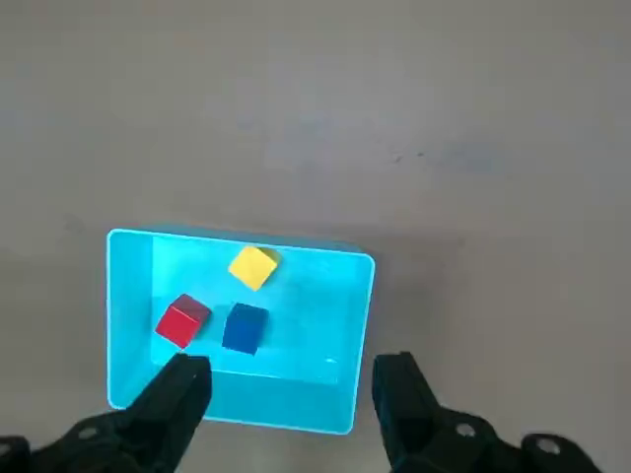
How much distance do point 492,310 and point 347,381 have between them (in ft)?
0.77

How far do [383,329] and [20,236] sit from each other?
1.803 feet

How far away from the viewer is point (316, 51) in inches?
19.47

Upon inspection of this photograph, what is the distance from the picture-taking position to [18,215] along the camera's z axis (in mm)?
547

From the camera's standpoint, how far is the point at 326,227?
0.54 meters

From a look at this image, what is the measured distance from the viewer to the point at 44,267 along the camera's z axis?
56.1 centimetres

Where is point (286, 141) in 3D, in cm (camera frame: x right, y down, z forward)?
(-4.4, -13.5, 51.7)

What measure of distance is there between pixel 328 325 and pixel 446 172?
27.3 cm

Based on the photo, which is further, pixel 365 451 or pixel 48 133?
pixel 365 451

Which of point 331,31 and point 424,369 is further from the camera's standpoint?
point 424,369

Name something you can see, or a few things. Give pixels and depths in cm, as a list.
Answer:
- yellow block (253, 267): 49.8 cm
- box (325, 296): 55.5 cm

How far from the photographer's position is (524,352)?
1.855 feet

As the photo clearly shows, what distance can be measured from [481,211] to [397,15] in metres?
0.28

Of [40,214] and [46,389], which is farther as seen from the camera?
[46,389]

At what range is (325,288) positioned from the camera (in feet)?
1.81

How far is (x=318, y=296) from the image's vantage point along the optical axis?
55.5 cm

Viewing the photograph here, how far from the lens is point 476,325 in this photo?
1.835ft

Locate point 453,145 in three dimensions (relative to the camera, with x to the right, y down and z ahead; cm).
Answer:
(18.1, -12.8, 51.2)
